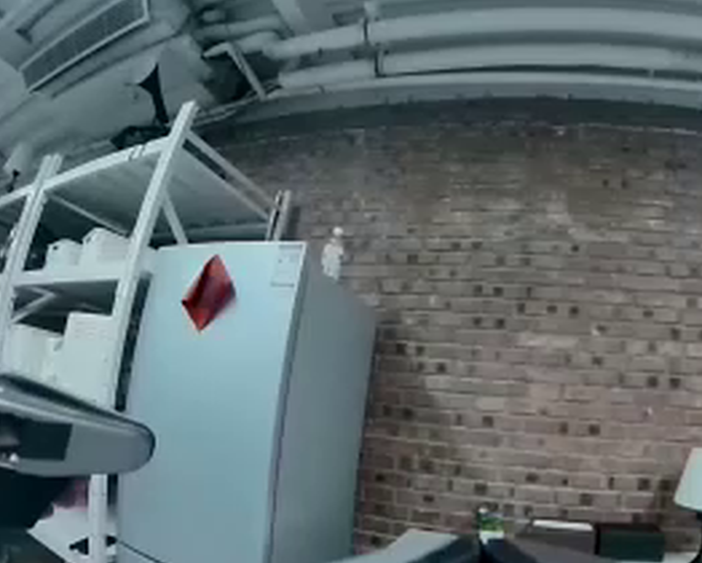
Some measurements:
Seen from the camera, the spot at pixel (679, 532) lies at a depth of 0.9 m.
Seen from the camera, the spot at pixel (167, 41) lies at a depth of 2.0 m.
Seen from the camera, the spot at pixel (620, 272) lies at a depth of 1.3 m.
Seen from the camera, the spot at pixel (609, 210) lies at a depth of 1.3 m.
